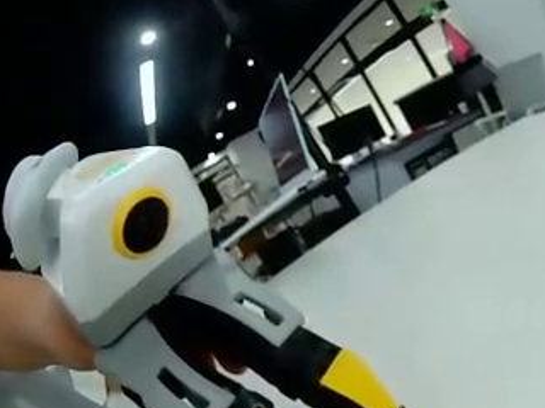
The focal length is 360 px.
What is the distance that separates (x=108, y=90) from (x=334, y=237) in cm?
294.7

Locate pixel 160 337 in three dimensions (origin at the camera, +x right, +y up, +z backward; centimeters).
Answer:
(-5.0, -5.2, -14.1)

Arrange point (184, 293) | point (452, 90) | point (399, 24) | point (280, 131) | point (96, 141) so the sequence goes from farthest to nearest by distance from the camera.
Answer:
point (96, 141), point (399, 24), point (452, 90), point (280, 131), point (184, 293)

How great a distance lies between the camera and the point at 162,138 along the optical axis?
423.3 cm

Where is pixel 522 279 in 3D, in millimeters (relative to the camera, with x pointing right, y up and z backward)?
(168, -46, -198)

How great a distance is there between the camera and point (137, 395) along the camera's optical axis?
125 millimetres

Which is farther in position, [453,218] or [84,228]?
[453,218]

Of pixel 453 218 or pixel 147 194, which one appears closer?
pixel 147 194

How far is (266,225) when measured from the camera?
780 millimetres

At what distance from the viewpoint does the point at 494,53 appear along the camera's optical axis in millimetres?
1863

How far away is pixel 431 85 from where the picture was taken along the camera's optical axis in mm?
2721

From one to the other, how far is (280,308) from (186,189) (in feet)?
0.219

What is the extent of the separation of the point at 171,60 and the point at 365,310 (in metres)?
3.152

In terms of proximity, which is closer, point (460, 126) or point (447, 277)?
point (447, 277)

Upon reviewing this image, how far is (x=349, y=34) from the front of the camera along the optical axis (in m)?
3.692

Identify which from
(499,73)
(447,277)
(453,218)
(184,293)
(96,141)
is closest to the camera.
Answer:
(184,293)

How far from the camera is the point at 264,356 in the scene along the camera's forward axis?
0.473 ft

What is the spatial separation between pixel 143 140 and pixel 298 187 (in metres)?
3.752

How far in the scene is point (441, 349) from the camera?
18.6 centimetres

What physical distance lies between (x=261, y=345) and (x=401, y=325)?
0.142 meters

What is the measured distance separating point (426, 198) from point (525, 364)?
452 mm

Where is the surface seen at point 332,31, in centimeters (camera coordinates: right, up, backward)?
(51.0, 192.7, -363.4)

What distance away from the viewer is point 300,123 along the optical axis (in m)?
0.745
